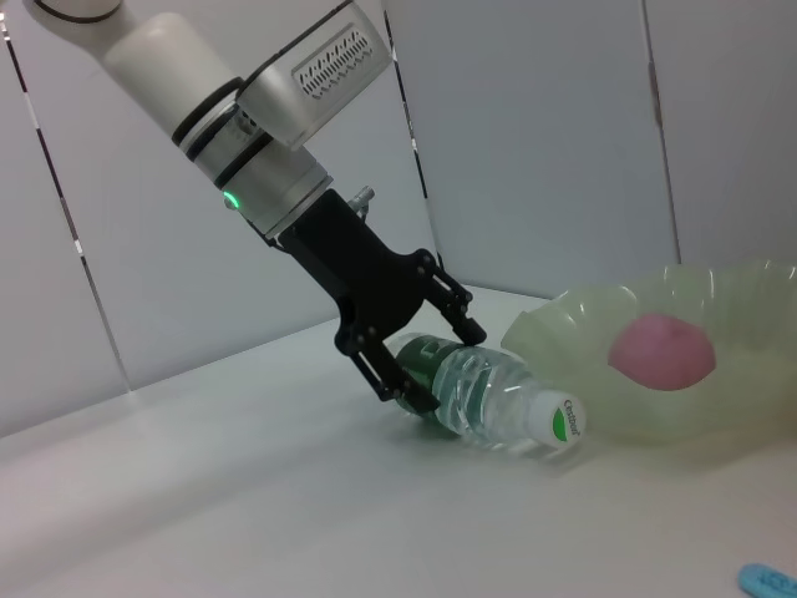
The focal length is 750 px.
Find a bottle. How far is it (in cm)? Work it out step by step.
Position in the image: (498, 399)
Edge pixels: (419, 383), (586, 420)
Size in pixels = √((586 − 419)² + (420 − 383)²) = 171 px
Real size ≈ 11.3 cm
Distance from the camera = focal length × real size ÷ size in pixels = 750 × 11.3 ÷ 171 = 49.6 cm
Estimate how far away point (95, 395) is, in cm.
80.5
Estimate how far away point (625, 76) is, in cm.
59.6
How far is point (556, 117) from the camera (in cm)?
68.4
